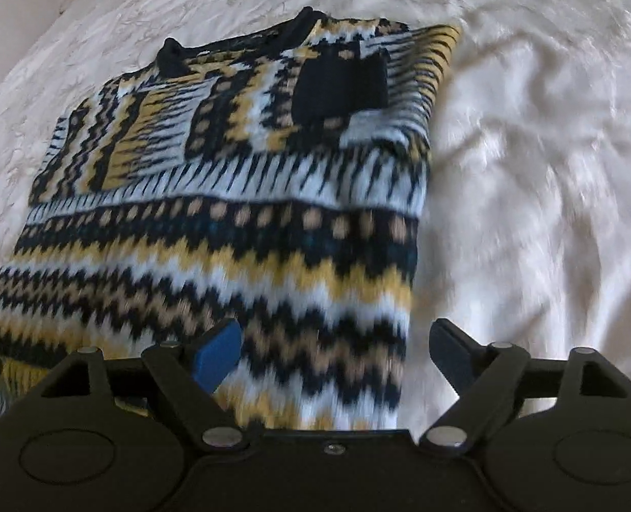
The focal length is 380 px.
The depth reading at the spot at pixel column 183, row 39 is 38.3 cm.
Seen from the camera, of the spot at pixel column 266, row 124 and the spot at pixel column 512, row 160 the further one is the spot at pixel column 266, row 124.
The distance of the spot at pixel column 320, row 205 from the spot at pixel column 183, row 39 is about 33.5 cm.
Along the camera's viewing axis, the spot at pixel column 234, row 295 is 20.4 cm out.
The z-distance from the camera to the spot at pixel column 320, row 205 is 20.5 cm.
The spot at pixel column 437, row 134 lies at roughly 21.3 cm from the camera.
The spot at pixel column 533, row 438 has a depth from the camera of 5.0 cm.
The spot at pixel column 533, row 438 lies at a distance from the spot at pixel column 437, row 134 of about 19.7 cm.
